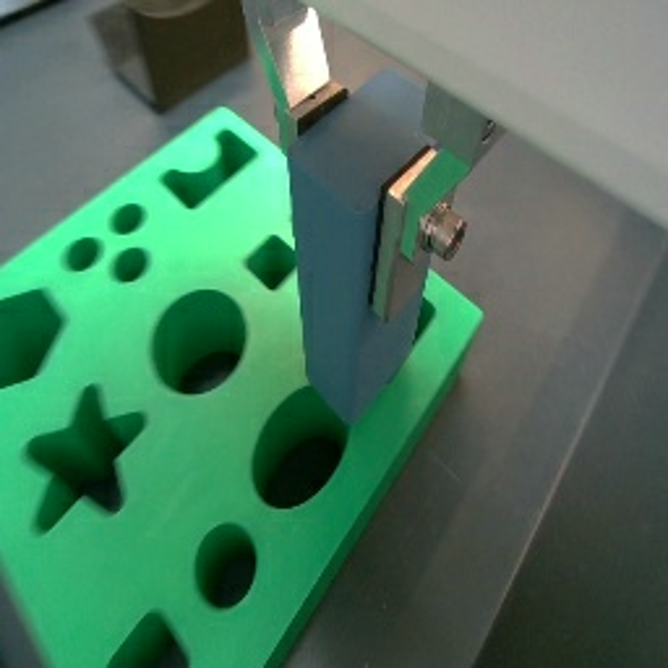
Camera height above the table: 23.4cm.
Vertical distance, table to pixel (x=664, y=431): 5.8cm.
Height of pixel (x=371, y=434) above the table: 5.0cm.
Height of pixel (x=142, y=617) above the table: 4.9cm.
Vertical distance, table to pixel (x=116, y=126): 0.0cm.
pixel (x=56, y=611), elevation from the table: 4.9cm.
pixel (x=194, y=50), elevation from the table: 3.0cm.
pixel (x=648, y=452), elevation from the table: 5.4cm.
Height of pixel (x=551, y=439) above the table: 0.0cm.
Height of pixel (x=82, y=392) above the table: 4.9cm.
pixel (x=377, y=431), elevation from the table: 4.9cm.
